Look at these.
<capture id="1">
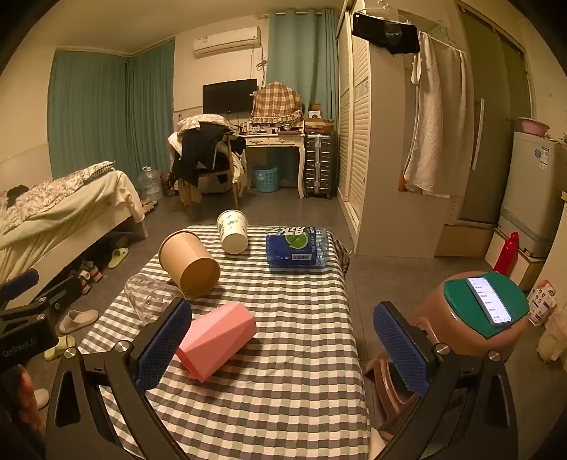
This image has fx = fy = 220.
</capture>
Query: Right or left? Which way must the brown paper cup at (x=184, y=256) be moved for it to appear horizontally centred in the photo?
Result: right
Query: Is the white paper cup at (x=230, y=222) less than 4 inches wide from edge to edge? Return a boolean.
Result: true
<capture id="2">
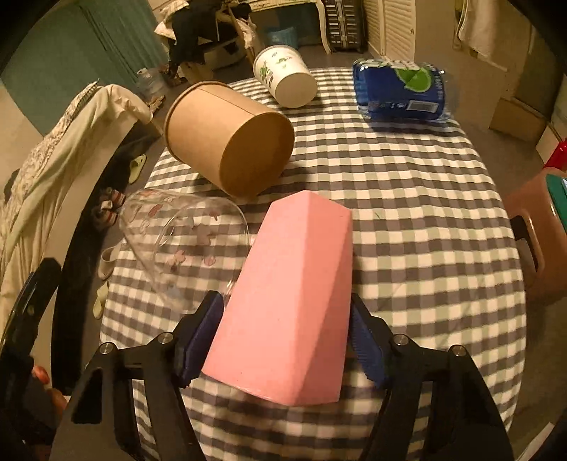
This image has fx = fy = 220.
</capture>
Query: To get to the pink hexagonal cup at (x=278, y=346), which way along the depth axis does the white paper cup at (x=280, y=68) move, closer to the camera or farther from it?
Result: closer
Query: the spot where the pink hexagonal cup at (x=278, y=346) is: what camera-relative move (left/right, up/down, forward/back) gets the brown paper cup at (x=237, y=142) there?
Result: 1.1 inches right, 4.0 inches down, 2.3 inches back
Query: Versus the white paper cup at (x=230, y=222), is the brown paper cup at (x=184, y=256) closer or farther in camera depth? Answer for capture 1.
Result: closer
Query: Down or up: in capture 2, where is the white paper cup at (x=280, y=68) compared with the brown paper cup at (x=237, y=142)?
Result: up
